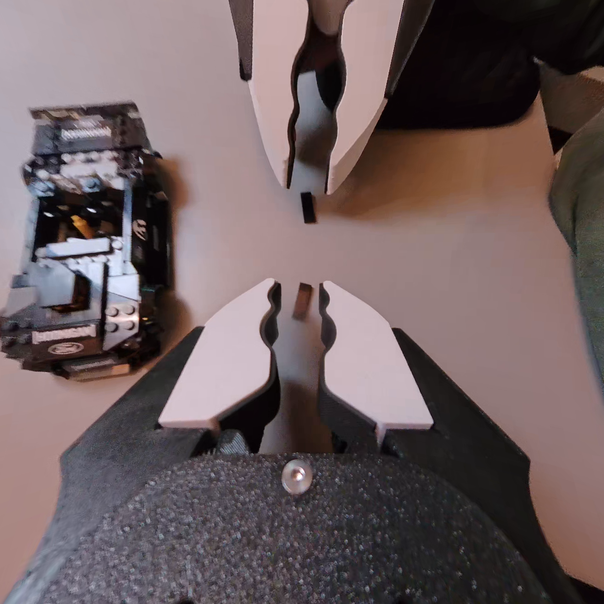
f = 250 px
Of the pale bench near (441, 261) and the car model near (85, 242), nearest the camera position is the car model.
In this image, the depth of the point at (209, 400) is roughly 6.7 cm.
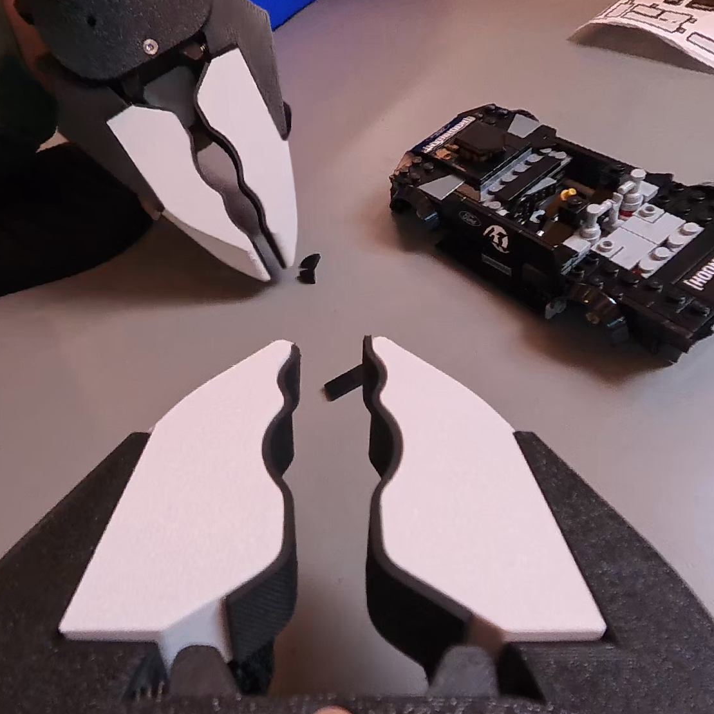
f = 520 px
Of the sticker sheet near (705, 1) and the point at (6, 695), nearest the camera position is the point at (6, 695).
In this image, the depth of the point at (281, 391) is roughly 10.5 cm.
